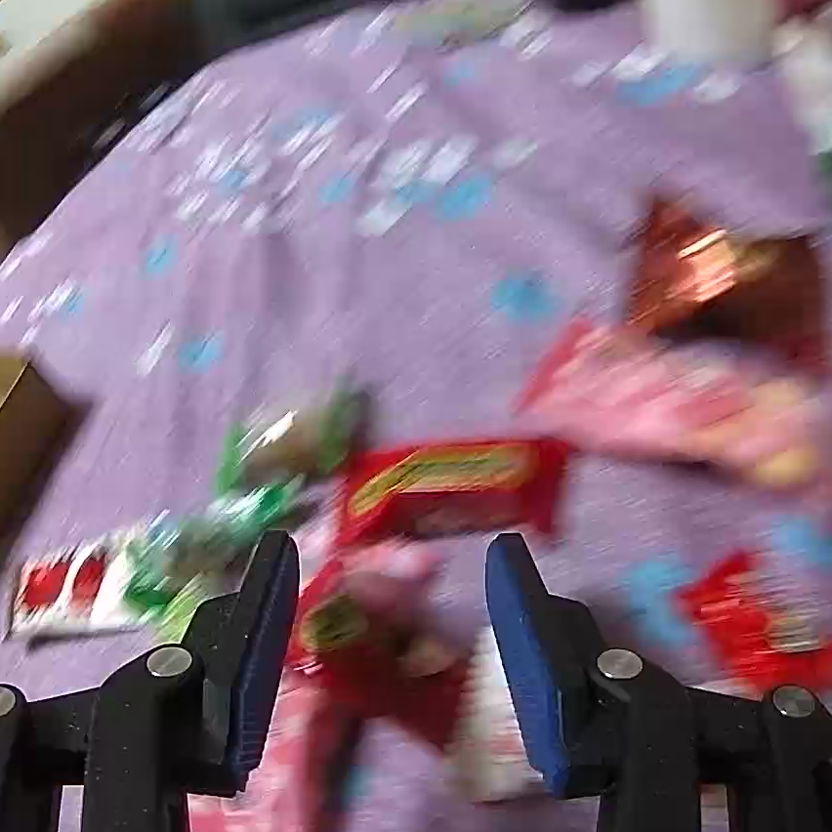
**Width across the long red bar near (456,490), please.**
approximately 2.6 centimeters

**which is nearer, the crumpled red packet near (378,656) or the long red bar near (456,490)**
the crumpled red packet

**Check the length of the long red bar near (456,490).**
approximately 6.6 centimeters

